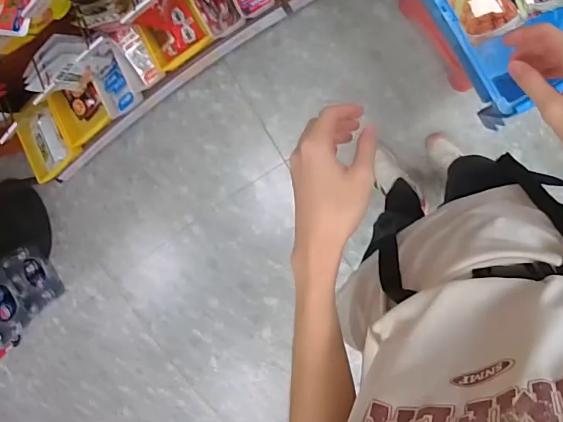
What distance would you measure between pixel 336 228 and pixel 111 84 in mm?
1114

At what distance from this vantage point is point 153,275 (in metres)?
1.644

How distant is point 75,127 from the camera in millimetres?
1352

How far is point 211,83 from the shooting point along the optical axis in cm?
147.2

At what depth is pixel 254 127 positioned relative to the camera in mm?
1479

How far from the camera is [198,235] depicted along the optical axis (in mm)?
1601

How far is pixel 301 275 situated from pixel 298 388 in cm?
11.0

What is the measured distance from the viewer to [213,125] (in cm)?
149.2

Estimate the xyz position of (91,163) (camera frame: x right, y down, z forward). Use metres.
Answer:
(-0.681, -0.172, 1.590)

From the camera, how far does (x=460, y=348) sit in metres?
0.293

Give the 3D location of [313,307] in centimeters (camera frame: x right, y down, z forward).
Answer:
(2.7, 8.6, 42.0)

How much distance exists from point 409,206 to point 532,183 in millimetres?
710

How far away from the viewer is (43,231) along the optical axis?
1.690m

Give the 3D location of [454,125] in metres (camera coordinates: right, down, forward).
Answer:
(0.504, -0.261, 1.338)

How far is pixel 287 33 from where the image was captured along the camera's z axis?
4.527 feet
